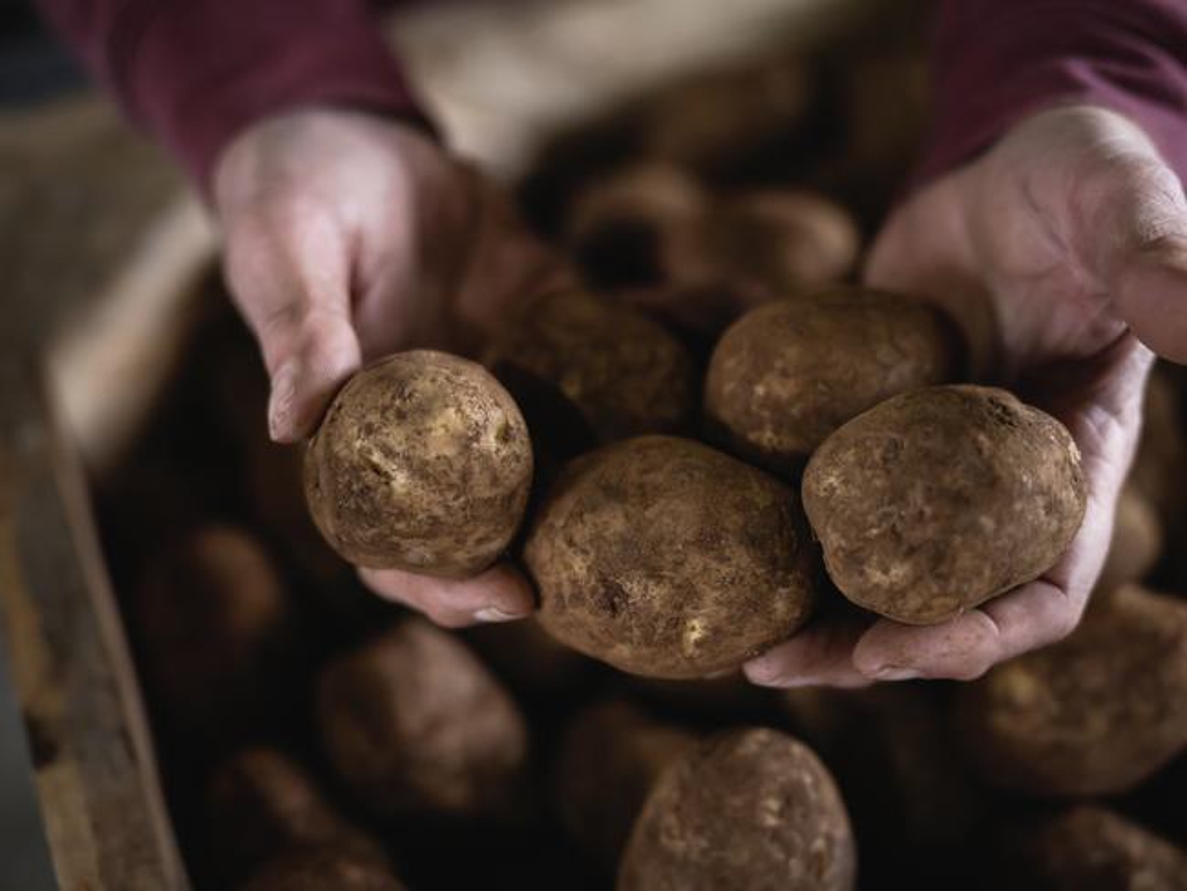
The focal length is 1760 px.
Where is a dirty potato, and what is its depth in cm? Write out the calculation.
Pixel: (943, 499)
Opposite edges: (815, 532), (1078, 466)
Apparent span = √((1078 - 815)² + (532 - 466)²) = 271 px
Real span ≈ 7.9 cm
Distance = focal length · real span / apparent span = 1760 · 7.9 / 271 = 51.3 cm
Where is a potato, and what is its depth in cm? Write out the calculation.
Pixel: (671, 557)
Opposite edges: (528, 543), (813, 579)
Apparent span = √((813 - 528)² + (579 - 543)²) = 287 px
Real span ≈ 8.8 cm
Distance = focal length · real span / apparent span = 1760 · 8.8 / 287 = 54.0 cm
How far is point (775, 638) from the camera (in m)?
0.543
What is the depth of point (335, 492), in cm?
53.6
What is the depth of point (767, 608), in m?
0.537
